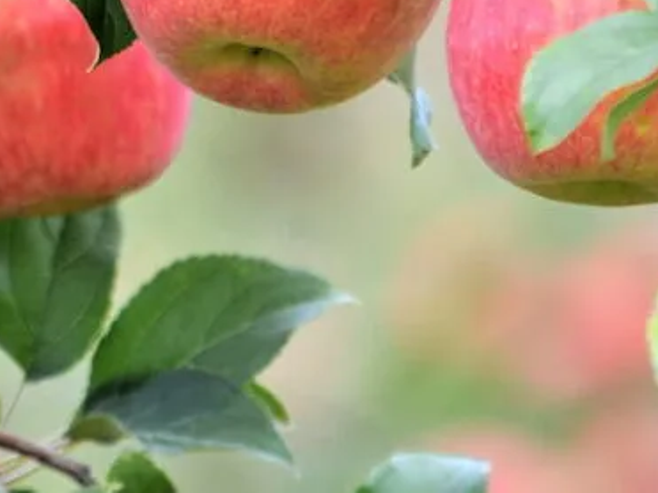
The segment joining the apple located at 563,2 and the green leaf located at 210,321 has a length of 7.6 inches.
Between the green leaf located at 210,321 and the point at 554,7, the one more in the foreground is the point at 554,7.
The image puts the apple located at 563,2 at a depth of 23.5 inches.
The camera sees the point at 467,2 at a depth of 24.4 inches.
